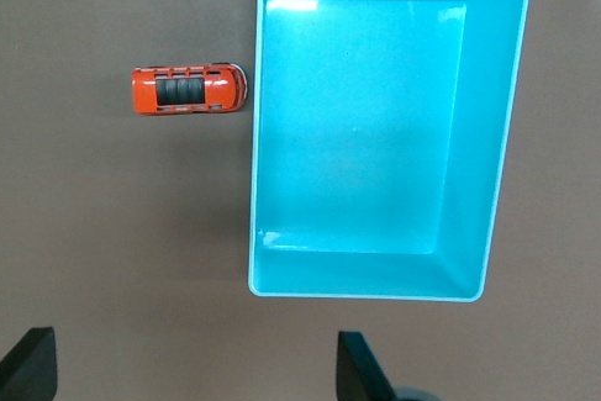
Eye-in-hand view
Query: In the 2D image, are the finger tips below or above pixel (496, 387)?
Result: Above.
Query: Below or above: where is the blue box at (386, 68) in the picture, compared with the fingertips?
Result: Above.
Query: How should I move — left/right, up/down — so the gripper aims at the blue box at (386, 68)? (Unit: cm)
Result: 18.6 cm to the right and 12.9 cm up.
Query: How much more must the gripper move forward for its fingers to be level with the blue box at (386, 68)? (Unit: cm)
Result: 38.1 cm.
